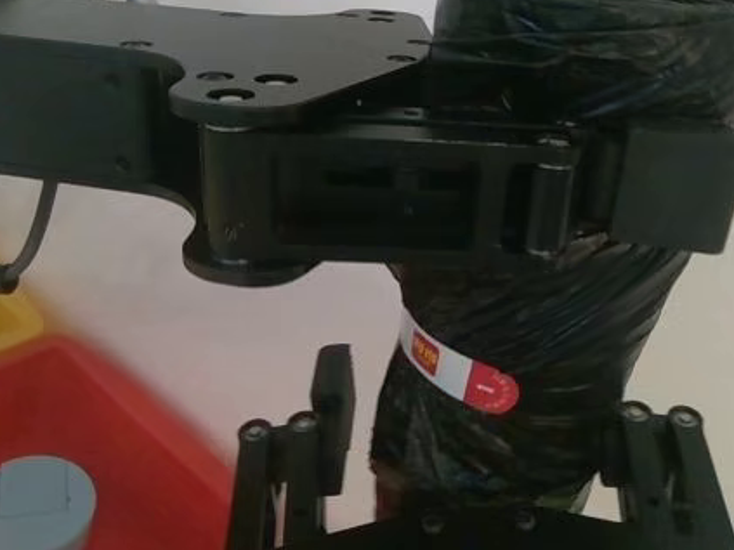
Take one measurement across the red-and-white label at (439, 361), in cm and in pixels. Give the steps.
Actual span ≈ 2.8 cm
Edges: (400, 337), (512, 406)
Span in pixels = √((512 - 400)² + (406 - 337)²) = 132 px
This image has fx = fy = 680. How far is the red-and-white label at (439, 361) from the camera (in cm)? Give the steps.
Depth = focal length · actual span / span in pixels = 680 · 2.8 / 132 = 14.4 cm
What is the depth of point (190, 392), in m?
0.386
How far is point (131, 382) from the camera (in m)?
0.370
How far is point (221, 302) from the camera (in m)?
0.362
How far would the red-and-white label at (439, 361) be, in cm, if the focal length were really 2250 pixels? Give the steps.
Depth = focal length · actual span / span in pixels = 2250 · 2.8 / 132 = 47.7 cm
